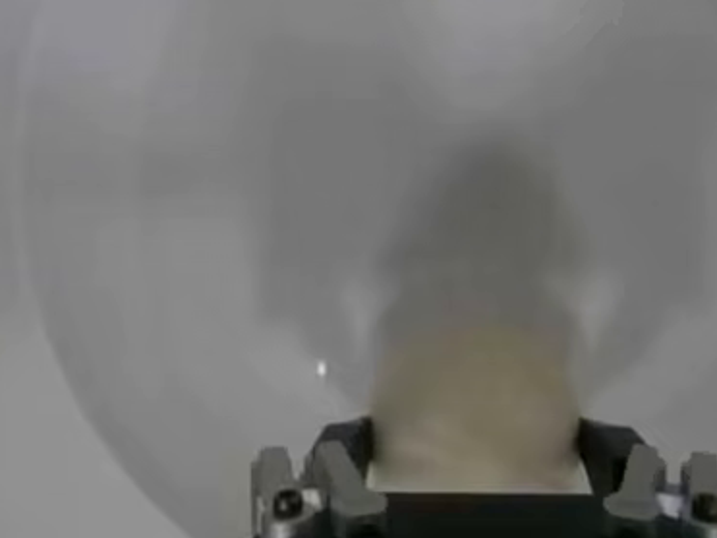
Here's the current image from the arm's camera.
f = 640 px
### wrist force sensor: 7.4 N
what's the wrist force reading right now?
The wrist force sensor reads 7.4 N.

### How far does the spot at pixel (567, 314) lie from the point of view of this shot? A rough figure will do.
The spot at pixel (567, 314) sits about 24 cm away.

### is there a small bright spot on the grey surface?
Yes, there's a small bright spot on the grey surface.

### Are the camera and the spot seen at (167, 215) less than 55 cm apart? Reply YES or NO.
YES

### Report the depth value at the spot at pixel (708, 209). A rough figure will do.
The camera is 23 cm from the spot at pixel (708, 209).

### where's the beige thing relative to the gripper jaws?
The beige thing is between the two gripper jaws.

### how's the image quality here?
Blurry and low detail.

